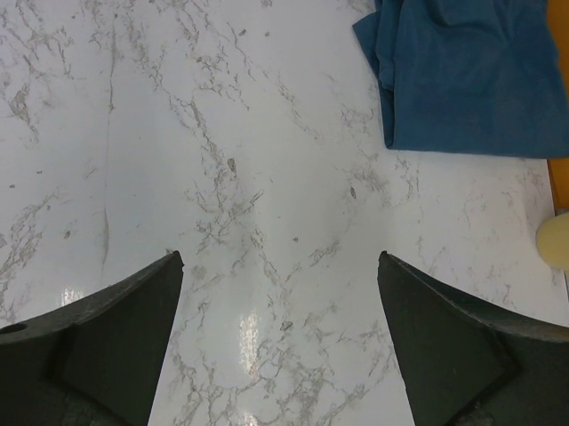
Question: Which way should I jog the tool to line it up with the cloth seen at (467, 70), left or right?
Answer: Right

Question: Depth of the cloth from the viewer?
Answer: 0.408 meters

